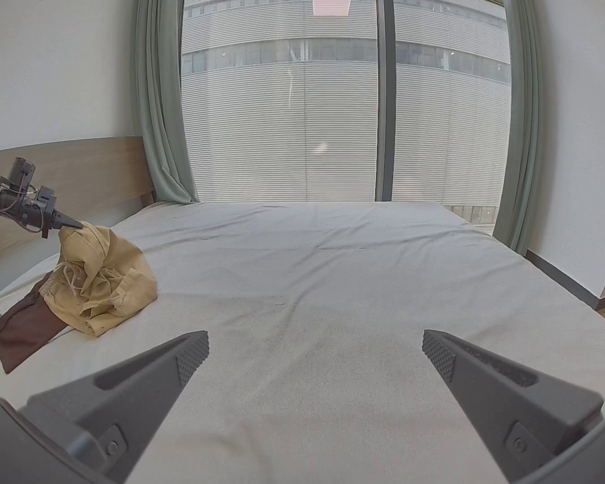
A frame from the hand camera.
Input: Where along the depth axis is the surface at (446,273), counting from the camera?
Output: approximately 62.2 centimetres
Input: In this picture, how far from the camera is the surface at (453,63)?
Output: approximately 106.0 centimetres
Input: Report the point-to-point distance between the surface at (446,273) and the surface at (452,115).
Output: approximately 121.5 centimetres
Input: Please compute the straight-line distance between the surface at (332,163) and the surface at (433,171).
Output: approximately 68.9 centimetres
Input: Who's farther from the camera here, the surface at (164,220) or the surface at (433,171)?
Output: the surface at (433,171)
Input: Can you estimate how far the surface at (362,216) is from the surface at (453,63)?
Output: approximately 123.6 centimetres
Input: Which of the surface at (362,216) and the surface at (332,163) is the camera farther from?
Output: the surface at (332,163)
